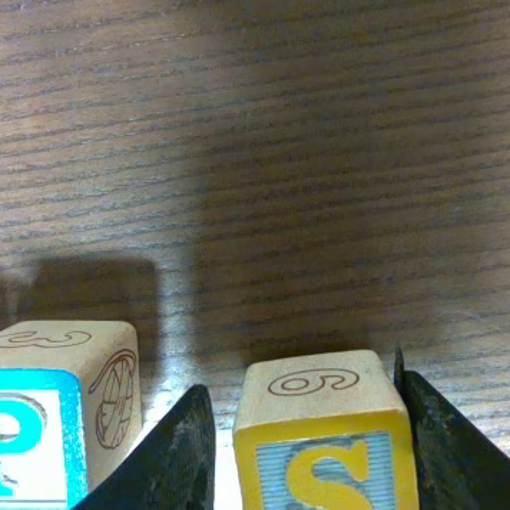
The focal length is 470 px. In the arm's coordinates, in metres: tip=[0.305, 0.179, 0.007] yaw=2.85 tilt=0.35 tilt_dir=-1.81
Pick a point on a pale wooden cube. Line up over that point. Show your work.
Pale wooden cube: pixel (15, 409)
Spot straight below the gripper: (290, 420)
Offset right in the image: about -0.049 m
Offset up in the image: about 0.007 m
Image right, in the arm's axes = (cos(yaw), sin(yaw)) = (cos(2.85), sin(2.85)) = (-0.958, 0.287)
Image up, in the arm's axes = (-sin(yaw), cos(yaw)) = (-0.287, -0.958)
Move = offset right * image right + offset up * image up = -0.049 * (-0.958, 0.287) + 0.007 * (-0.287, -0.958) = (0.045, -0.021) m
New position = tip + move = (0.305, 0.179) + (0.045, -0.021) = (0.350, 0.158) m
Length of the move = sqrt(0.045^2 + (-0.021)^2) = 0.050 m
Lined up before moving (within 0.02 m)? 0.050 >= 0.02, so no
